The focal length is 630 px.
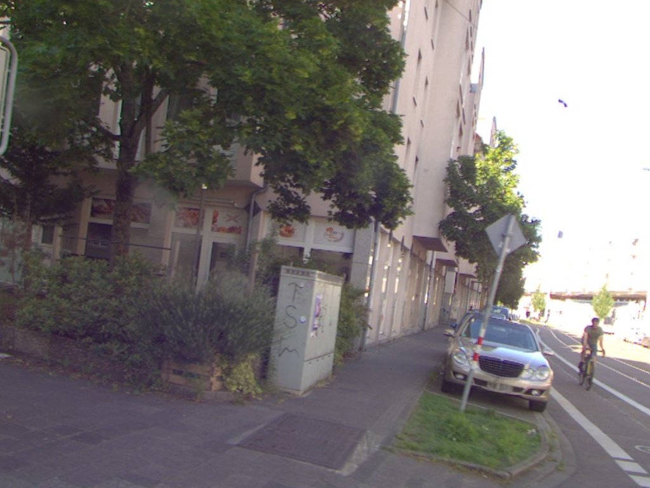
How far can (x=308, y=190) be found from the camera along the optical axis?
813cm

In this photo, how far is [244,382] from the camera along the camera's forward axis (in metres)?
7.56

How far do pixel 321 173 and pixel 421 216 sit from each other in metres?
16.1

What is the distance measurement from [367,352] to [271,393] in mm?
8748

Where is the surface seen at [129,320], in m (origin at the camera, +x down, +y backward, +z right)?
(0.89, -7.44, -2.36)

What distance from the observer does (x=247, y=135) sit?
736cm

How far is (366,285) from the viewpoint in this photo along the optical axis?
52.1 ft

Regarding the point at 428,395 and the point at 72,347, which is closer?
the point at 72,347

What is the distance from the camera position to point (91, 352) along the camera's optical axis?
24.2 feet

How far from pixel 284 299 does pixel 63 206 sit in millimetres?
9418

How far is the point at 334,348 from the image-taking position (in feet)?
33.9

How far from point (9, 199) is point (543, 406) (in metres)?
13.8

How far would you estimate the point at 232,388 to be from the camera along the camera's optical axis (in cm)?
741

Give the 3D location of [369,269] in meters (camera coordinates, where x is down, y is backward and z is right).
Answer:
(0.63, -15.95, 1.11)

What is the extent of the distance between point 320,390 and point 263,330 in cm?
210

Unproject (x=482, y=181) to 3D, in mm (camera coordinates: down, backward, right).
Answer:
(-2060, -22070, 5443)

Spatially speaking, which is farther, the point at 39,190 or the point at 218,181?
the point at 39,190

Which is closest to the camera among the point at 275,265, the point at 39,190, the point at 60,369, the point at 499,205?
the point at 60,369

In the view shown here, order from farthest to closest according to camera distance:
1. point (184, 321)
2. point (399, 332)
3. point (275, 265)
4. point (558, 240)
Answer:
point (558, 240) → point (399, 332) → point (275, 265) → point (184, 321)

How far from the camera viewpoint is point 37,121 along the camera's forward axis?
25.2 feet

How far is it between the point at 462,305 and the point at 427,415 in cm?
4714

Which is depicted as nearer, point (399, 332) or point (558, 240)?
point (399, 332)

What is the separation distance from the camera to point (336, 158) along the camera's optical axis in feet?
28.1
